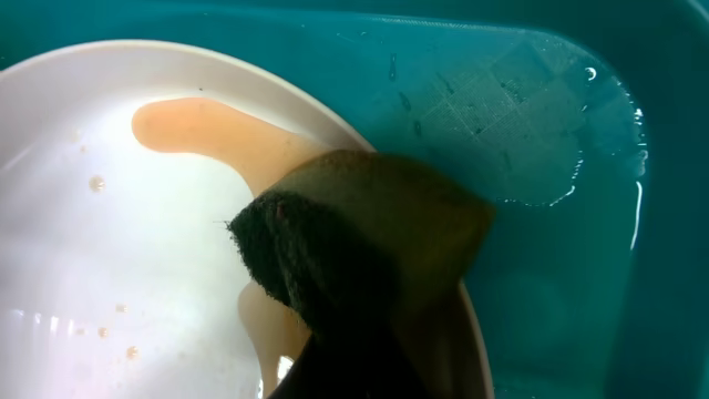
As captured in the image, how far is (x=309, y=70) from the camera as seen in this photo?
0.335 feet

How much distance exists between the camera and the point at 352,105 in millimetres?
100

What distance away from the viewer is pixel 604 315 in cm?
9.0

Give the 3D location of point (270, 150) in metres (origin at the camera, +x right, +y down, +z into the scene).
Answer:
(-0.022, -0.013, 0.099)

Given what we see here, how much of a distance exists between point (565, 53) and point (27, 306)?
18.0 centimetres

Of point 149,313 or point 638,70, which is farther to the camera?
point 149,313

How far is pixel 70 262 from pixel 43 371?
0.040m

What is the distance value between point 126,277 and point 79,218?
24 mm

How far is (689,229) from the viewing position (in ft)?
0.262

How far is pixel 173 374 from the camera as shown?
11.1cm

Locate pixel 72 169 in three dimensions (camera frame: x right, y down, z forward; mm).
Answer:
(-87, -9, 111)

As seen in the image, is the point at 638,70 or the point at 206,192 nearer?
the point at 638,70

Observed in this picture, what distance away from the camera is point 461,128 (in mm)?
95

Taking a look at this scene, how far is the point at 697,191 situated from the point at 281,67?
0.349 feet

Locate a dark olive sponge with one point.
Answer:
(355, 234)

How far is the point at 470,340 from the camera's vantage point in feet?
0.278

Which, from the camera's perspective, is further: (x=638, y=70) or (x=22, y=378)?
(x=22, y=378)

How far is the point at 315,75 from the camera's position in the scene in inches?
4.02
